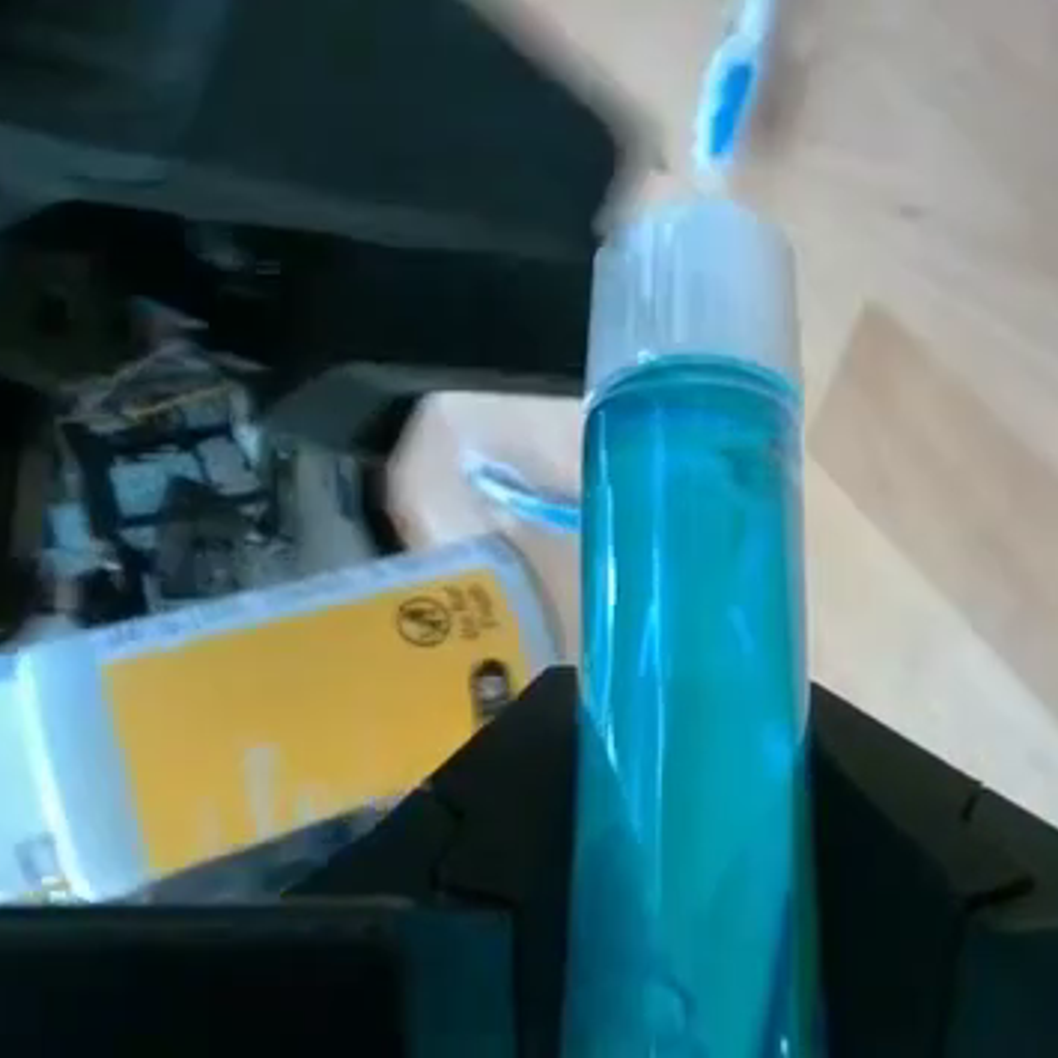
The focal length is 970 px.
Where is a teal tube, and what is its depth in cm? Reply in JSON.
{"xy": [695, 919], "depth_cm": 6.9}
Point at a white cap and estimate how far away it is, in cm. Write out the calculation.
Position in the image: (695, 266)
Edge pixels: (593, 298), (789, 290)
Apparent span = √((789 - 593)² + (298 - 290)²) = 196 px
Actual span ≈ 2.0 cm
Distance = focal length · actual span / apparent span = 970 · 2.0 / 196 = 9.9 cm
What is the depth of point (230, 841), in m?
0.388
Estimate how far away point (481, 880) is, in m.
0.062
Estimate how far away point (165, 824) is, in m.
0.367
